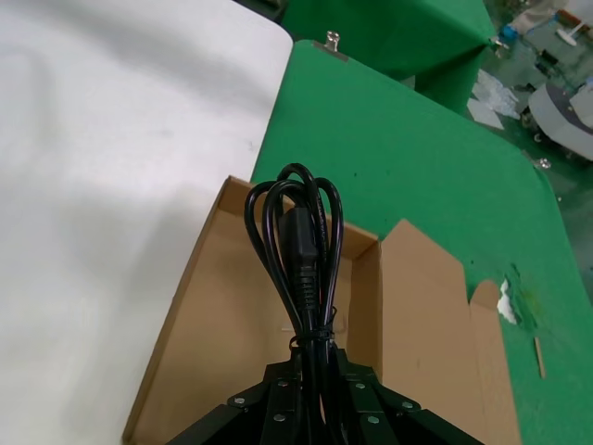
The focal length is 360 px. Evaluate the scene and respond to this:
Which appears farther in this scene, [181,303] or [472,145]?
[472,145]

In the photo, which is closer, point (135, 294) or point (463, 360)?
point (135, 294)

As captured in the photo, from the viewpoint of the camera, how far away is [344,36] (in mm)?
1062

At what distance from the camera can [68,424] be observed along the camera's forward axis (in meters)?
0.251

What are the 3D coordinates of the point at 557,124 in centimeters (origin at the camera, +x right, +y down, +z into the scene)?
(182.7, -70.7, 253.3)

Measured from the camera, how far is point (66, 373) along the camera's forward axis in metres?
0.266

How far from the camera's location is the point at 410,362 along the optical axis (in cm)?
35.2

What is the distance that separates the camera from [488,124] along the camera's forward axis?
8.562ft

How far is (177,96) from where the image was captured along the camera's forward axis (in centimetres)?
46.3

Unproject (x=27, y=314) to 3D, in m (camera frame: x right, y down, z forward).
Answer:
(-0.208, 0.069, 0.275)

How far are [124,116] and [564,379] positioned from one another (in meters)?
0.654

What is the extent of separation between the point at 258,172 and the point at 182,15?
1.012ft

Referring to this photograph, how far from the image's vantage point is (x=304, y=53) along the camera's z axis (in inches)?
25.19

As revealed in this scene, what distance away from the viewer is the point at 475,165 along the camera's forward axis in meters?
0.686

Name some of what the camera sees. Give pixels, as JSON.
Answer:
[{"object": "held cord", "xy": [301, 260]}]

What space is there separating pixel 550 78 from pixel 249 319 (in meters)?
4.601

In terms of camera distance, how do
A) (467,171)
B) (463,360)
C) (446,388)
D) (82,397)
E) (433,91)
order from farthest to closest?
1. (433,91)
2. (467,171)
3. (463,360)
4. (446,388)
5. (82,397)

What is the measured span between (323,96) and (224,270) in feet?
1.192
